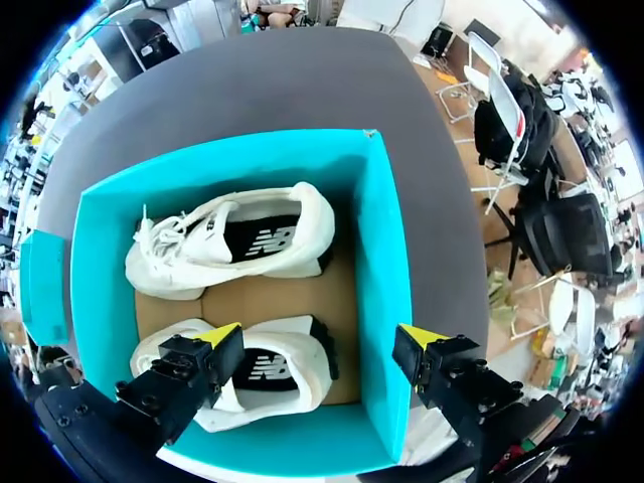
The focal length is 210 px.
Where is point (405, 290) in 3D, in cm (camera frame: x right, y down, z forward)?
(5.7, 2.9, 13.3)

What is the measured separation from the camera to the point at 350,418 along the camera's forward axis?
195 millimetres

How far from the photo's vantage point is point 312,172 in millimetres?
206

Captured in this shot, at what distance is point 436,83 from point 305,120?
6.850 feet

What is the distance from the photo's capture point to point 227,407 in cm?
13.7

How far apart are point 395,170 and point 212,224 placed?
27.0 cm

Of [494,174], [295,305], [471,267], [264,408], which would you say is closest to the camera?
[264,408]

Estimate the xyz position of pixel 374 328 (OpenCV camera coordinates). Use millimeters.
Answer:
(52, 78, 189)

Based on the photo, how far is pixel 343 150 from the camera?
0.562ft

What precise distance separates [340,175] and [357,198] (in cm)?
3.5

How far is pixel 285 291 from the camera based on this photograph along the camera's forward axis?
260 millimetres

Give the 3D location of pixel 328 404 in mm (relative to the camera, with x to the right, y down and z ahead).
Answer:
(12, 213, 231)

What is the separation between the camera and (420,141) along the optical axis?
31.6 centimetres

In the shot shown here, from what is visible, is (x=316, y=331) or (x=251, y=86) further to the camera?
(x=251, y=86)

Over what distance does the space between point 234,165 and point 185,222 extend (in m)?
0.073

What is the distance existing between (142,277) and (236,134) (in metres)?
0.266

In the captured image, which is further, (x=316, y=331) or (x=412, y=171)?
(x=412, y=171)

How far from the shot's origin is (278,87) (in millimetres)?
330

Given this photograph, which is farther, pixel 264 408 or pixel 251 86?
pixel 251 86

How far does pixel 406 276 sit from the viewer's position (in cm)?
13.5

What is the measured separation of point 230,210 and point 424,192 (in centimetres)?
27.5

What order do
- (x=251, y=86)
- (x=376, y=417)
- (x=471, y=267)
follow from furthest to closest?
(x=251, y=86), (x=471, y=267), (x=376, y=417)

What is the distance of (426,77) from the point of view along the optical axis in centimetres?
137.5
